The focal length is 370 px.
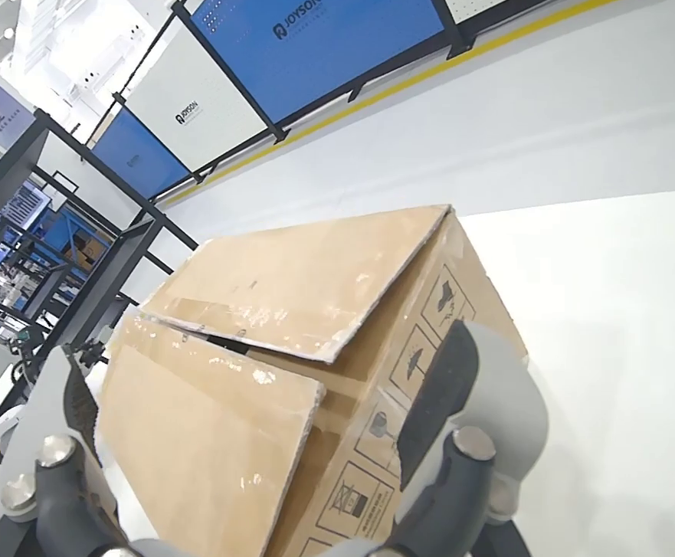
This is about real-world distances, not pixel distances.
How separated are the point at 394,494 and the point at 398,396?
57 mm

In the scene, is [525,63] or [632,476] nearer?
[632,476]

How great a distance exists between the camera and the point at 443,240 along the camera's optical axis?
21.0cm

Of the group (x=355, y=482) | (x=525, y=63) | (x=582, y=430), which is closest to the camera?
(x=355, y=482)

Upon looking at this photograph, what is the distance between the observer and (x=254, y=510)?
160mm

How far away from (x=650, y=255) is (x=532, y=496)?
0.202 metres

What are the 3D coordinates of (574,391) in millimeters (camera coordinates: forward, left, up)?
(282, -169, -83)

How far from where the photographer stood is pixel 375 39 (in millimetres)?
2316

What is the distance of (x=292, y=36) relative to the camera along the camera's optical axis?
2.431m

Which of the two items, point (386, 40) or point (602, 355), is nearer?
point (602, 355)

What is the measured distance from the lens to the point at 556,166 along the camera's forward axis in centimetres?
132.0

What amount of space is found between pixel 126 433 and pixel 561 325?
0.366 meters

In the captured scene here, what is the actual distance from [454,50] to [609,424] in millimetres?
2445

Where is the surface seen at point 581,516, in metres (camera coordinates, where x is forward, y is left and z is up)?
(0.236, -0.152, -0.149)

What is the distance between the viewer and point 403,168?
5.972 feet

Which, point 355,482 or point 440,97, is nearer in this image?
point 355,482

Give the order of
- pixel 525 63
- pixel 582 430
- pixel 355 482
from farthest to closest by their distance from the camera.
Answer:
pixel 525 63
pixel 582 430
pixel 355 482

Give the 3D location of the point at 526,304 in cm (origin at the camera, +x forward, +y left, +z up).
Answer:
(34.0, -16.1, -2.6)

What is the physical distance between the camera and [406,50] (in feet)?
7.584

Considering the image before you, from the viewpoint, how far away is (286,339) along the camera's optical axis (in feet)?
0.689

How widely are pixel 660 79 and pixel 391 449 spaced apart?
1.643 metres

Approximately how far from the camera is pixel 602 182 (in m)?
1.183

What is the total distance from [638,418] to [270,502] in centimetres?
24.2
